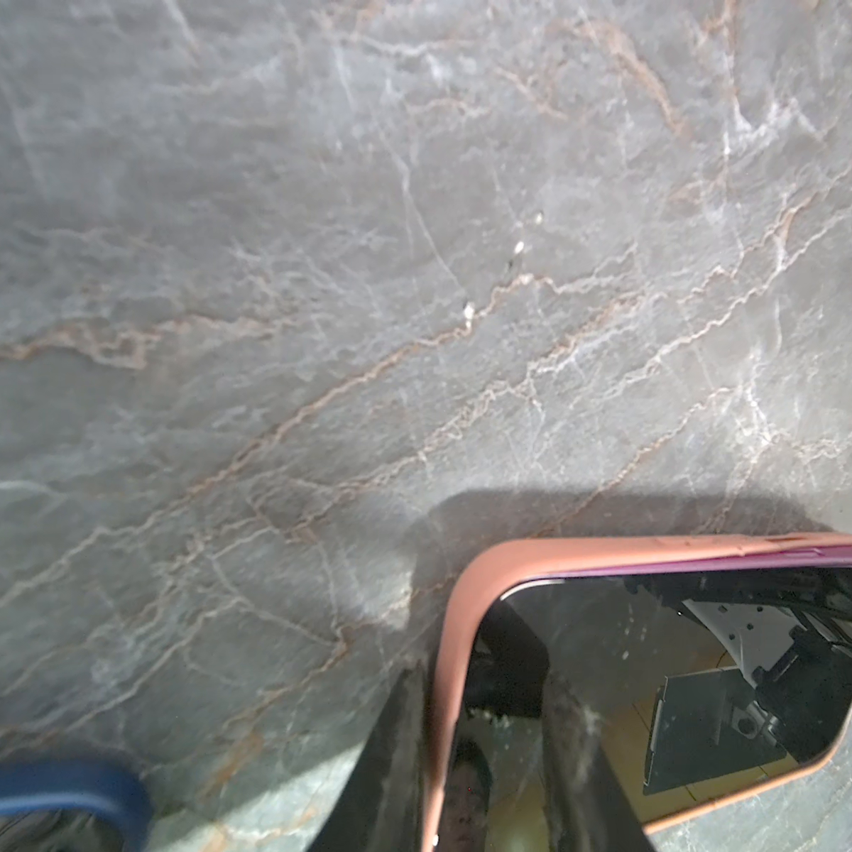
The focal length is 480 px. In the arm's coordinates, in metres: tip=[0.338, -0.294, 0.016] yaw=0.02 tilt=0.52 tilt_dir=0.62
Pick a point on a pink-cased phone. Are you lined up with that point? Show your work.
Pink-cased phone: at (515, 563)
Going straight down, the gripper lands at: (482, 695)
Error right in the picture ≈ 0.007 m
Error up in the picture ≈ 0.025 m
Picture right, in the arm's axes = (cos(yaw), sin(yaw)) = (cos(0.02), sin(0.02)) = (1.000, 0.020)
Picture up, in the arm's axes = (-sin(yaw), cos(yaw)) = (-0.020, 1.000)
Move = error right × picture right + error up × picture up = 0.007 × (1.000, 0.020) + 0.025 × (-0.020, 1.000) = (0.007, 0.025) m
Goal = tip + move = (0.338, -0.294) + (0.007, 0.025) = (0.345, -0.269) m
Distance to move = √(0.007² + 0.025²) = 0.026 m
Lined up (within 0.02 m)? 0.026 ≥ 0.02, so no
